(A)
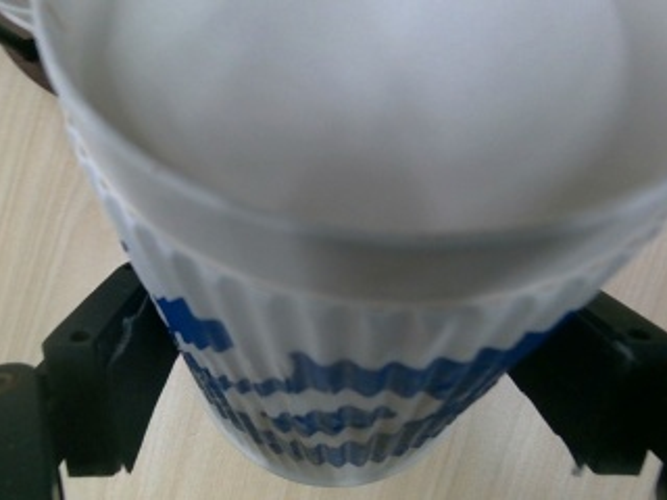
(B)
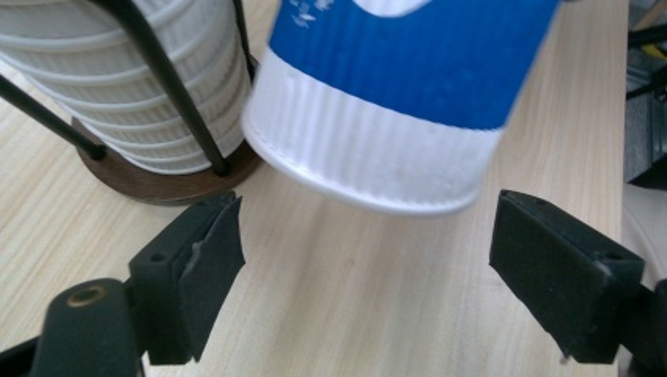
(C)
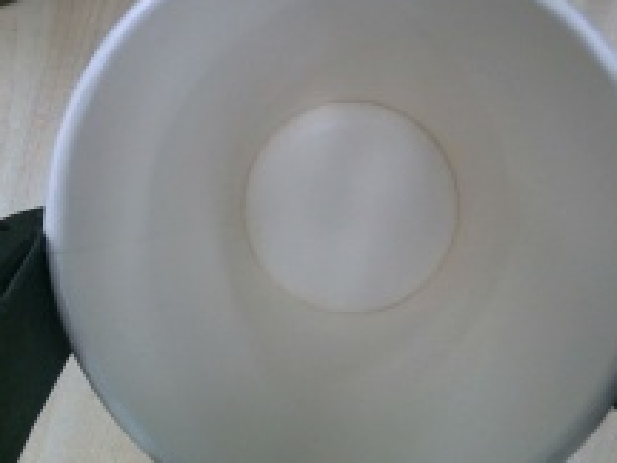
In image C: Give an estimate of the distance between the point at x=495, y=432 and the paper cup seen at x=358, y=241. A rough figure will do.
47 mm

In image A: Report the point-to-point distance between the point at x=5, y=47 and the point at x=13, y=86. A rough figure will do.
25 mm

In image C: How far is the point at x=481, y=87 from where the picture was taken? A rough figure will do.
97 mm

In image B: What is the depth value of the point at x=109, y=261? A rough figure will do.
170 mm

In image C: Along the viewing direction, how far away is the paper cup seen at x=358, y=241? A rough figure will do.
124 mm

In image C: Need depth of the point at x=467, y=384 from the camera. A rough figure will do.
95 mm

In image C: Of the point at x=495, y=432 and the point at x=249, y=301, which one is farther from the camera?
the point at x=249, y=301

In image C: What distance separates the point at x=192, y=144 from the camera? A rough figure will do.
98 mm

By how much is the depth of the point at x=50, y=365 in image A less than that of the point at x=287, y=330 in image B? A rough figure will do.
111 mm

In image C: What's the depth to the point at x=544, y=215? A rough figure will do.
95 mm

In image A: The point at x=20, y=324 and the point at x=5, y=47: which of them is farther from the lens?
the point at x=20, y=324

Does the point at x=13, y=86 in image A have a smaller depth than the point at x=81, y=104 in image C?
no

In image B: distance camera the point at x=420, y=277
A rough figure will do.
183 mm

